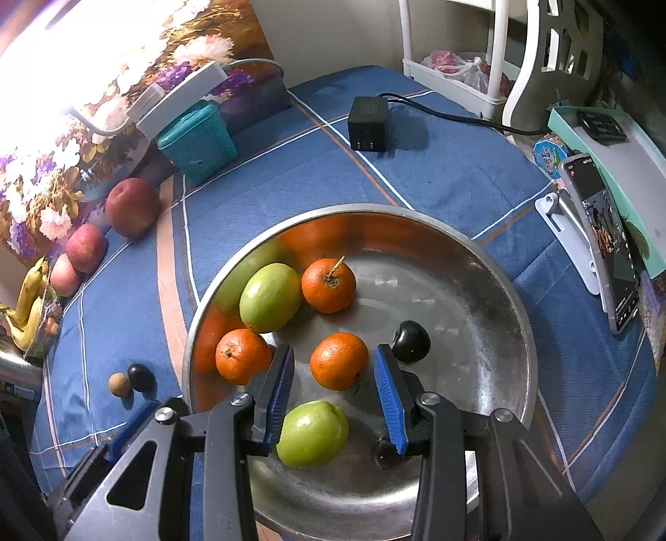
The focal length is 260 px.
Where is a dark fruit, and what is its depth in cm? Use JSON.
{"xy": [410, 346], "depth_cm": 14.6}
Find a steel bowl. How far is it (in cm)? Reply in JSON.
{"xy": [415, 267], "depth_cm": 17.9}
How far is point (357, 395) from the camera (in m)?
0.159
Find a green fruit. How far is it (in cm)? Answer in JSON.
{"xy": [315, 429], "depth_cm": 12.2}
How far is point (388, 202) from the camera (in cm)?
21.1
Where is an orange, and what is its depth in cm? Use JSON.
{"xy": [338, 359], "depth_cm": 13.7}
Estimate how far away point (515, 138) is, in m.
0.222
